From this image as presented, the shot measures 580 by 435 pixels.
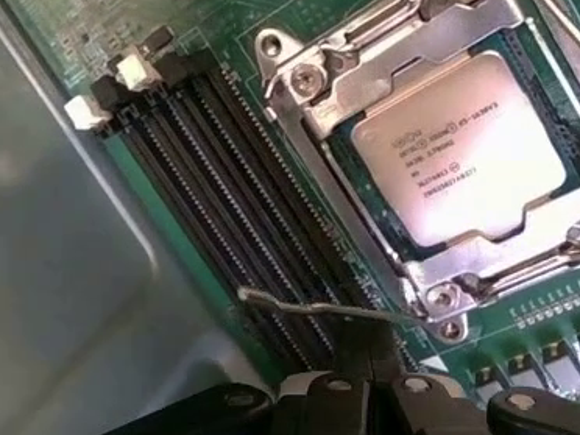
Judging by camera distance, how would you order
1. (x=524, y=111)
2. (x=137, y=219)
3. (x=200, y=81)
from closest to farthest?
(x=524, y=111) < (x=200, y=81) < (x=137, y=219)

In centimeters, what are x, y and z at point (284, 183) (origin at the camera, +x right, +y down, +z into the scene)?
(-0.1, -1.0, 17.2)

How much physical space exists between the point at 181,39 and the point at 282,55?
0.097 ft

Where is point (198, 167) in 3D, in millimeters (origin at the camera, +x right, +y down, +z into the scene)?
(-26, -14, 175)

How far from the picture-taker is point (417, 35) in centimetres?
14.1

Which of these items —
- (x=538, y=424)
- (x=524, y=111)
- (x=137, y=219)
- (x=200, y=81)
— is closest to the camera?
(x=538, y=424)

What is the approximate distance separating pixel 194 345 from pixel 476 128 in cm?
10.3

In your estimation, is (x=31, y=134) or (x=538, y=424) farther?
(x=31, y=134)

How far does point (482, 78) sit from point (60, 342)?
0.384 feet

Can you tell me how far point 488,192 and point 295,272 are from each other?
2.41 inches

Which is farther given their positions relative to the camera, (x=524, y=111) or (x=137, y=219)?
(x=137, y=219)

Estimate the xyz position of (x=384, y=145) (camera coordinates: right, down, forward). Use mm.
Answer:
(24, -18, 153)

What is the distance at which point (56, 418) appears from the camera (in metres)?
0.140

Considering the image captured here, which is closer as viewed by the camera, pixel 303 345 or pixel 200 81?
pixel 200 81

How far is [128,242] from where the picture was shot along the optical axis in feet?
0.596

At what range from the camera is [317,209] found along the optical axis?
0.174 meters

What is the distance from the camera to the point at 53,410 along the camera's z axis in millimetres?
140

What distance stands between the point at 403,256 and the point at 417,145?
33 millimetres

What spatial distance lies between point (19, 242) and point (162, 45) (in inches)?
2.49

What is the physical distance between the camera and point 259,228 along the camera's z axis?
17.9cm

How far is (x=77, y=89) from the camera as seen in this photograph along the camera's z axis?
0.593 feet

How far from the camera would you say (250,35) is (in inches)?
6.30

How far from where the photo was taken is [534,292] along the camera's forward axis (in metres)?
0.166
